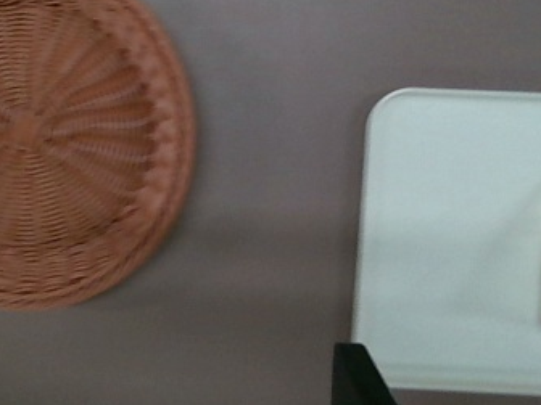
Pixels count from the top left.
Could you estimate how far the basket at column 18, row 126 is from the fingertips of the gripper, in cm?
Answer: 41.5 centimetres.
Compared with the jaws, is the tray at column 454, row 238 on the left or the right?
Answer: Right.
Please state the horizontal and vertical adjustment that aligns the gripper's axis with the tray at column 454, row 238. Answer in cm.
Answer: 23.6 centimetres right, 8.8 centimetres down.
